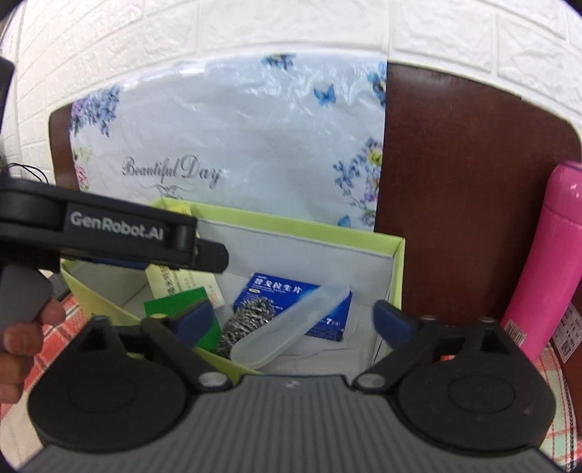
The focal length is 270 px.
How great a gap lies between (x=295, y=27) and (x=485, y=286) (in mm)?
317

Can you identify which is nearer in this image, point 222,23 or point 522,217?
point 522,217

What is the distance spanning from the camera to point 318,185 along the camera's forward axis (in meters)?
0.241

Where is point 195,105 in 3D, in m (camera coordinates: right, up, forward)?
(-0.100, 0.134, 0.244)

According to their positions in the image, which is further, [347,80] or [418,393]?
[347,80]

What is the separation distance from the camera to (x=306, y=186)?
245mm

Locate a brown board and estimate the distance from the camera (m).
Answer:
(473, 182), 0.191 m

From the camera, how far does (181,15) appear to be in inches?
8.63

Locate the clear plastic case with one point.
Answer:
(291, 324)

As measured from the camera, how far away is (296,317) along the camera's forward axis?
0.235 meters

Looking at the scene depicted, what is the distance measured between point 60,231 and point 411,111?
0.761 feet

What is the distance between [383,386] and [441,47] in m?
0.254

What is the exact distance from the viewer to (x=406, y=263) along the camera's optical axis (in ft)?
0.801

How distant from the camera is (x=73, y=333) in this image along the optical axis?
0.215 metres

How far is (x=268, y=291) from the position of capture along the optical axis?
27.3 centimetres

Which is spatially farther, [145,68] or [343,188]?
[145,68]

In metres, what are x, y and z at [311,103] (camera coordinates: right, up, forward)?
(0.017, 0.112, 0.210)

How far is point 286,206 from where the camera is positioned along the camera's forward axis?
26.1 centimetres

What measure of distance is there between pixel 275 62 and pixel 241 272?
226 millimetres
